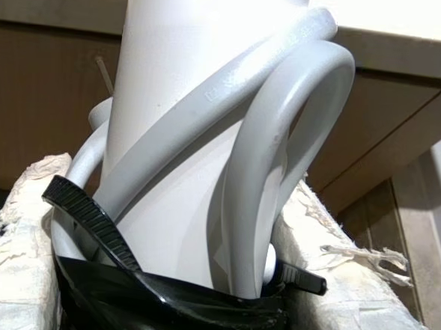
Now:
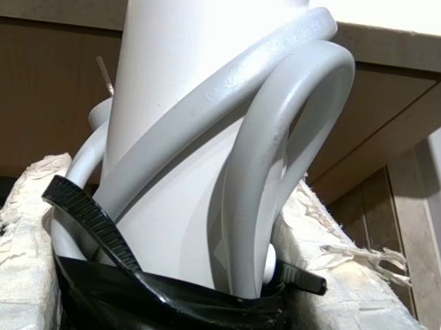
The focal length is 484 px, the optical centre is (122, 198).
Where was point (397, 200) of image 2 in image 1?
[402, 211]
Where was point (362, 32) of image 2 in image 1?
[366, 37]
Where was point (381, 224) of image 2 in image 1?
[386, 237]
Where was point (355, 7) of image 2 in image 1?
[358, 11]
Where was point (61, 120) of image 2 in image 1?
[61, 128]
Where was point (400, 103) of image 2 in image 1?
[404, 112]
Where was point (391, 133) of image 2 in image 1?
[396, 143]
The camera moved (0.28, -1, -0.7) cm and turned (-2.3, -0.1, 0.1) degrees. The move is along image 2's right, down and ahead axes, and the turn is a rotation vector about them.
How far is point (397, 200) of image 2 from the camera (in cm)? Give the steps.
In image 1: (402, 211)
Lens distortion: small
Without the rotation = (402, 211) rotated by (2.3, 0.1, -0.1) degrees = (403, 191)
Parallax in y = 191 - 200 = -9 px, too small to triangulate
Depth by eye ~ 62.3 cm
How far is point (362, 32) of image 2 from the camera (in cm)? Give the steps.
In image 1: (366, 37)
Lens distortion: small
Without the rotation = (366, 37) rotated by (2.3, 0.1, -0.1) degrees = (370, 15)
Parallax in y = 15 - 32 = -17 px
Pixels from centre = 15 - 198 = -183 px
Depth = (focal length * move down - pixels from centre * move ahead) / parallax = (484 * (-1) - (-183) * (-0.7)) / (-17) = (-484 - 128.1) / (-17) = -612.1 / (-17) = 36.0 cm
